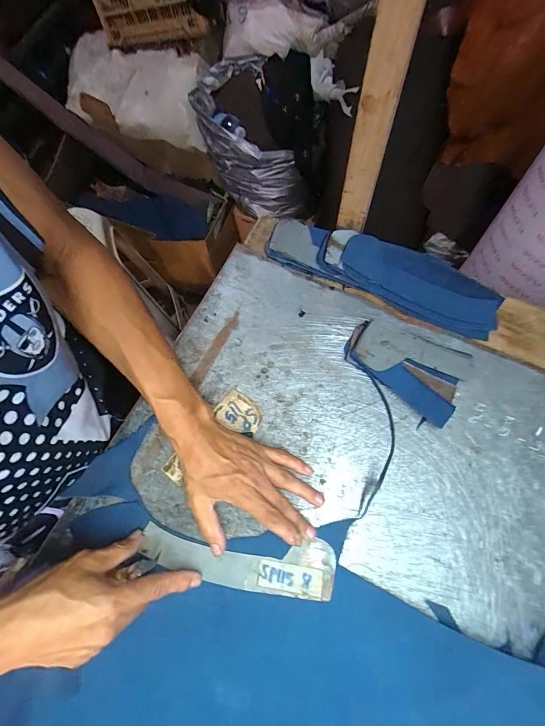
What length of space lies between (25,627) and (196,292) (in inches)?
52.21

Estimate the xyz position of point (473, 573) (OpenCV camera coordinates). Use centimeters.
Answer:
(20.9, 21.9, 35.3)

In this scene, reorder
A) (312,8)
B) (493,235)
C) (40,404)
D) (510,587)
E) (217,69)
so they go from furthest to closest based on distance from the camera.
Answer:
(217,69)
(312,8)
(493,235)
(510,587)
(40,404)

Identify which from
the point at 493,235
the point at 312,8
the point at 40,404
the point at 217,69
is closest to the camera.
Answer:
the point at 40,404

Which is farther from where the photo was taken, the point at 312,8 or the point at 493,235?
the point at 312,8

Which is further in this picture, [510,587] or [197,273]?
[197,273]

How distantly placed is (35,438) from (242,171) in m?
1.167

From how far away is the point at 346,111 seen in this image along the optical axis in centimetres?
101.8

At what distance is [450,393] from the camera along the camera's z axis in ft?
1.362

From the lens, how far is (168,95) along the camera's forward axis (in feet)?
4.184

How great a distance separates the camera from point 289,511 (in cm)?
36.1

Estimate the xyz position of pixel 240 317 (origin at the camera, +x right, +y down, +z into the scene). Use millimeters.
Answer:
(-44, -63, 470)

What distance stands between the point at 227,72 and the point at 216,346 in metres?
1.232

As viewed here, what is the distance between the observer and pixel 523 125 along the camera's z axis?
0.958m

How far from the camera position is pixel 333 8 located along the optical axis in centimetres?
96.3

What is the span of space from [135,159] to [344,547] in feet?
5.451

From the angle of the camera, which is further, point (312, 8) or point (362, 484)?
point (312, 8)

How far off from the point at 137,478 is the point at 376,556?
279 millimetres

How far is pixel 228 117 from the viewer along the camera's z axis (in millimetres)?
1076

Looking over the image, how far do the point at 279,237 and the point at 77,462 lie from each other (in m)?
0.381

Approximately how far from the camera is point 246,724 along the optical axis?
1.053ft

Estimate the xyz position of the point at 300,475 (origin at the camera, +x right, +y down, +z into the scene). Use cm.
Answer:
(3.2, 12.8, 38.7)

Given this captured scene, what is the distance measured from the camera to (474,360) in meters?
0.426
